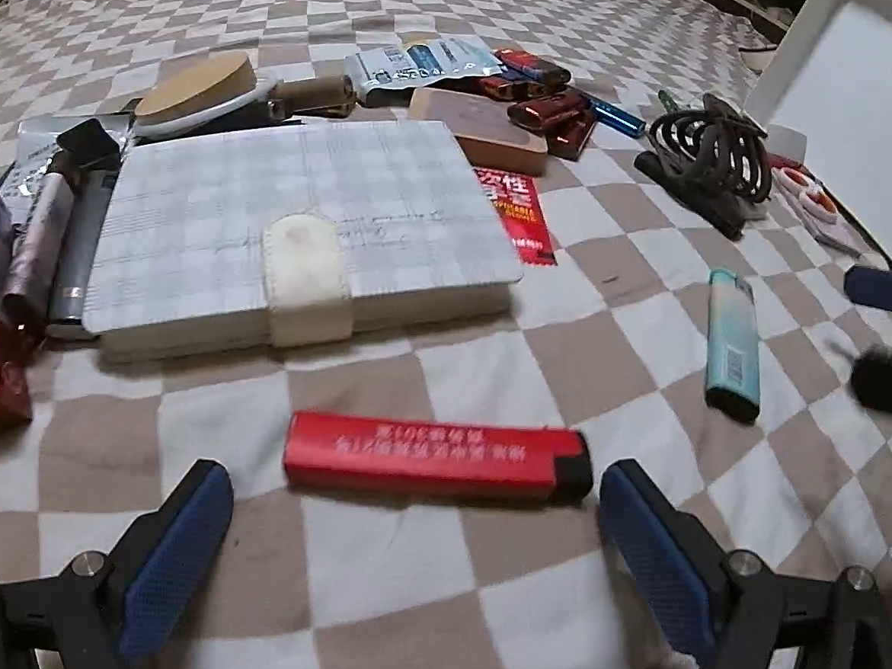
What would you say the width of the red lighter seen at (x=436, y=458) is, in metres? -> approximately 0.019 m
what's the real distance the checked notebook seen at (x=303, y=224) to the teal lighter seen at (x=731, y=346)
Measure in metres. -> approximately 0.164 m
What's nearer the camera in this picture, the red lighter seen at (x=436, y=458) or the checked notebook seen at (x=303, y=224)? -> the red lighter
